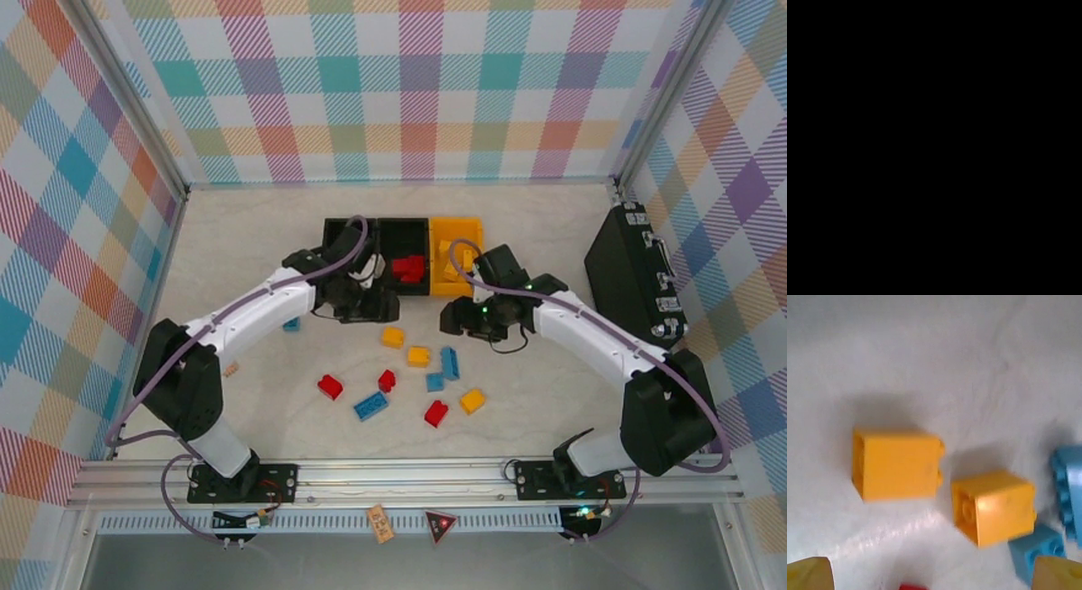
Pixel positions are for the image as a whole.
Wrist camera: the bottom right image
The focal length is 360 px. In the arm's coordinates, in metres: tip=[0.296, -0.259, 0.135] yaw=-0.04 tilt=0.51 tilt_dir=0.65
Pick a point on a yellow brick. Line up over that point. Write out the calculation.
Yellow brick: pixel (896, 465)
Spot straight below the gripper: (860, 493)
Offset right in the image ≈ 0.019 m
Offset up in the image ≈ 0.013 m
Image right, in the arm's axes = (cos(yaw), sin(yaw)) = (cos(-0.04), sin(-0.04)) = (0.999, -0.040)
Image up, in the arm's axes = (-sin(yaw), cos(yaw)) = (0.040, 0.999)
Move = offset right × image right + offset up × image up = 0.019 × (0.999, -0.040) + 0.013 × (0.040, 0.999) = (0.020, 0.012) m
Goal = tip + move = (0.296, -0.259) + (0.020, 0.012) = (0.316, -0.247) m
Length of the move = √(0.020² + 0.012²) = 0.023 m
Lined up to begin with (within 0.02 m)? 0.023 ≥ 0.02, so no
